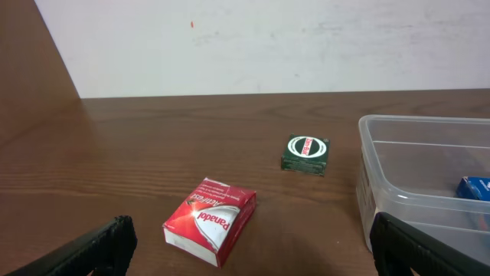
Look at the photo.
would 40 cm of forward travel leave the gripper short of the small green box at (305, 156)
no
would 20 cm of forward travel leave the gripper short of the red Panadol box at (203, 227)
no
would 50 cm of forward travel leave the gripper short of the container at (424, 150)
no
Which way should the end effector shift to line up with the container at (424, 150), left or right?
right
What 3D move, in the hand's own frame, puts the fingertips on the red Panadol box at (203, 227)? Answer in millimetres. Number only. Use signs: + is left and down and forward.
[44, 120, 116]
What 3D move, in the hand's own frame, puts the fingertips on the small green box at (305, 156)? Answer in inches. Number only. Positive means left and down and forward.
[-3.2, 4.1, 9.2]
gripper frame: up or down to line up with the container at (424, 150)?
down
